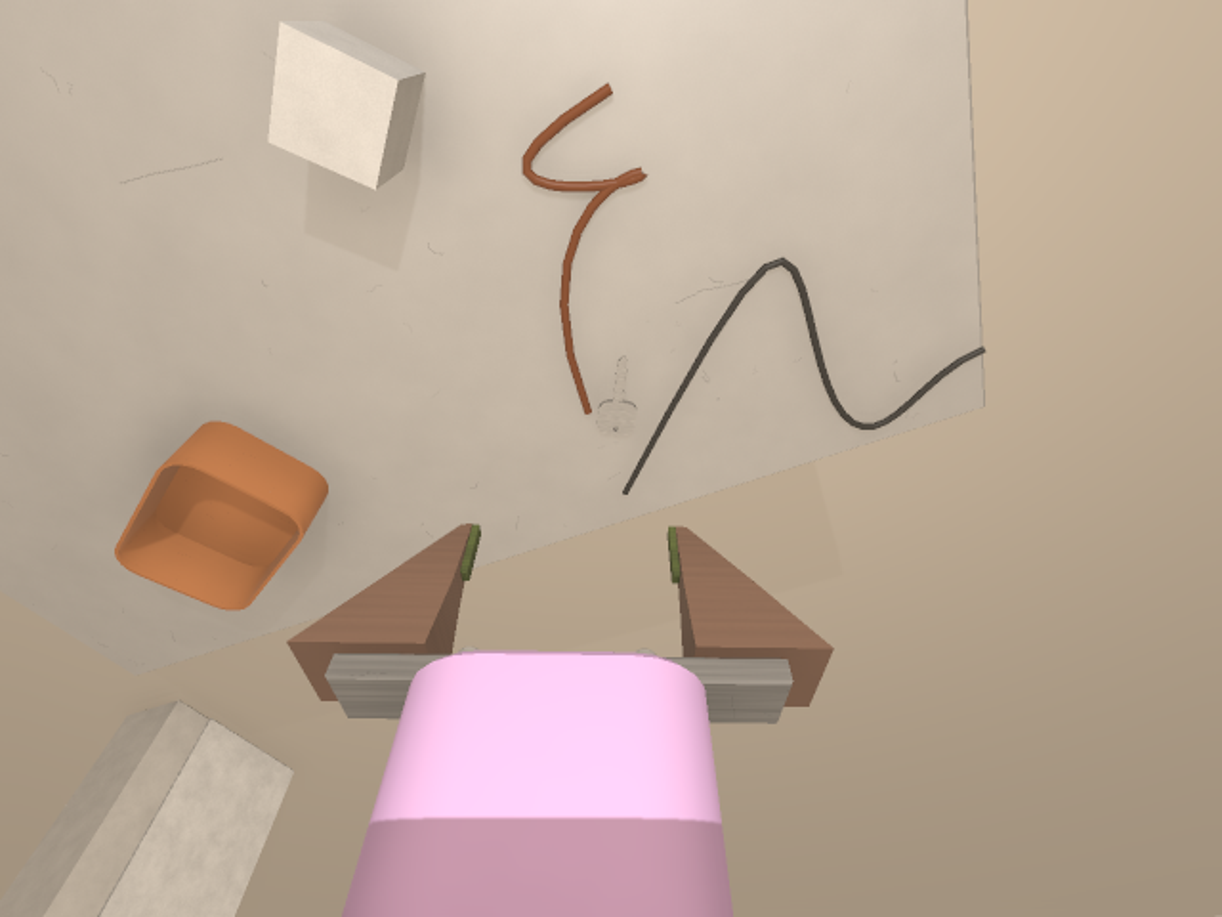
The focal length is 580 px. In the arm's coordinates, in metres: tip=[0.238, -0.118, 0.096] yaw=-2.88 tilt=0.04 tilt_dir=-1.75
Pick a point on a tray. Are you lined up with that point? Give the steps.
Tray: pixel (218, 520)
Where the gripper would land: (588, 285)
Offset right in the image ≈ -0.261 m
Offset up in the image ≈ -0.170 m
Image right, in the arm's axes = (cos(yaw), sin(yaw)) = (cos(-2.88), sin(-2.88)) = (-0.966, -0.259)
Image up, in the arm's axes = (-sin(yaw), cos(yaw)) = (0.259, -0.966)
Move = offset right · image right + offset up · image up = -0.261 · (-0.966, -0.259) + (-0.170) · (0.259, -0.966) = (0.208, 0.232) m
Goal = tip + move = (0.238, -0.118) + (0.208, 0.232) = (0.446, 0.114) m
Distance to move = √(0.208² + 0.232²) = 0.312 m
Lined up (within 0.02 m)? 0.312 ≥ 0.02, so no
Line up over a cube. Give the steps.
Cube: pixel (342, 102)
Where the gripper would land: (588, 285)
Offset right in the image ≈ -0.094 m
Offset up in the image ≈ 0.087 m
Image right, in the arm's axes = (cos(yaw), sin(yaw)) = (cos(-2.88), sin(-2.88)) = (-0.966, -0.259)
Image up, in the arm's axes = (-sin(yaw), cos(yaw)) = (0.259, -0.966)
Move = offset right · image right + offset up · image up = -0.094 · (-0.966, -0.259) + 0.087 · (0.259, -0.966) = (0.113, -0.060) m
Goal = tip + move = (0.238, -0.118) + (0.113, -0.060) = (0.351, -0.178) m
Distance to move = √(0.113² + (-0.060)²) = 0.128 m
Already lined up (within 0.02 m)? 0.128 ≥ 0.02, so no
